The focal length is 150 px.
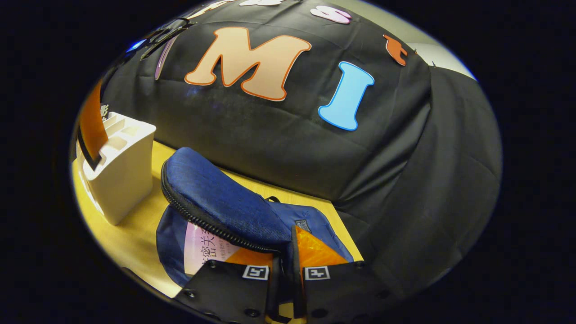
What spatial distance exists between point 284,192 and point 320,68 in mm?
555

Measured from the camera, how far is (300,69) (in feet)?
1.245

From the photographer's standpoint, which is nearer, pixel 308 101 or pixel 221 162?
pixel 308 101

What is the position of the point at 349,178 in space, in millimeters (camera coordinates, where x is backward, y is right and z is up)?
(-581, 266, -63)

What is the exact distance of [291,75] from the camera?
0.386m

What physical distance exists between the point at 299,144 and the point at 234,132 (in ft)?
0.758

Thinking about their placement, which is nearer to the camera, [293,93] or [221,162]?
[293,93]

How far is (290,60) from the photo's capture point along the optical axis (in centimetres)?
35.2

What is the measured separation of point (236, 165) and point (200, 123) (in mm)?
231

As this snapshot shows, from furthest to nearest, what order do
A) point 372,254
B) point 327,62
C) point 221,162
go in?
1. point 372,254
2. point 221,162
3. point 327,62

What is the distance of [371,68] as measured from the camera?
38.2cm

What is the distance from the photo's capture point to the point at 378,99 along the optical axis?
17.30 inches

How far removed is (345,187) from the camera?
0.605 metres

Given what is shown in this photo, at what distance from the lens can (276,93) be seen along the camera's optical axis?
1.357 feet

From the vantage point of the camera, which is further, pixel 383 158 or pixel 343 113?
pixel 383 158

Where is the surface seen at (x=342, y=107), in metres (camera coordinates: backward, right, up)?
(-0.450, 0.191, 0.234)

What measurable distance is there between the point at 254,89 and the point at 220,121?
170 millimetres

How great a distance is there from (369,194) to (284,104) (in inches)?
23.78

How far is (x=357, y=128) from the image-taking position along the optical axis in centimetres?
48.6

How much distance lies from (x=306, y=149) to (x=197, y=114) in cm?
42.8

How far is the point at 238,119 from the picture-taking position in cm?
44.2

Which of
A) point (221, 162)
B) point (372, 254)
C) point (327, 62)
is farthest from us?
point (372, 254)

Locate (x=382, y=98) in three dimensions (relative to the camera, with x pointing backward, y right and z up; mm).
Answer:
(-439, 387, 313)
